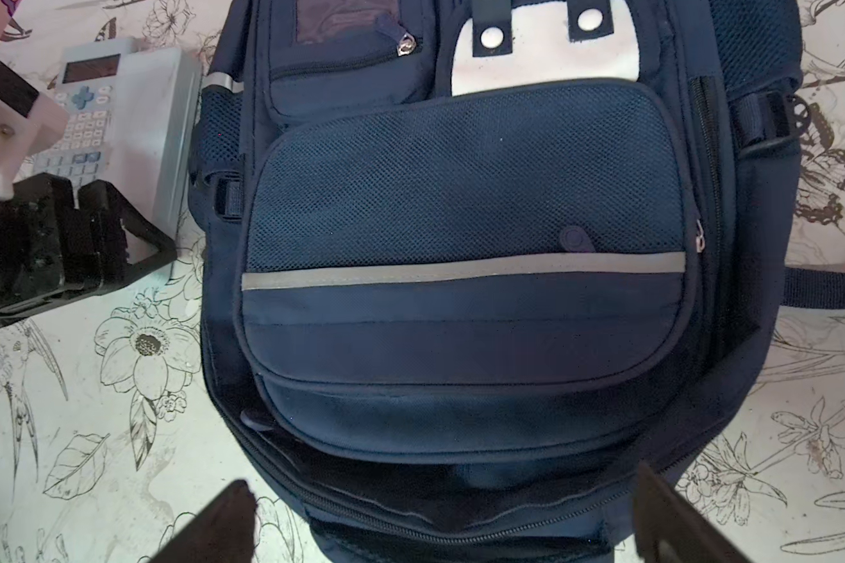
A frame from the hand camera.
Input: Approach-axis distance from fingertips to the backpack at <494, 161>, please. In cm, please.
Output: 17.6 cm more.
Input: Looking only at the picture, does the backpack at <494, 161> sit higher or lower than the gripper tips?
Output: In the picture, the backpack at <494, 161> appears higher than the gripper tips.
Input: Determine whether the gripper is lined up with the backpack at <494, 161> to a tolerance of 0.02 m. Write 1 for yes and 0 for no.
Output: 0
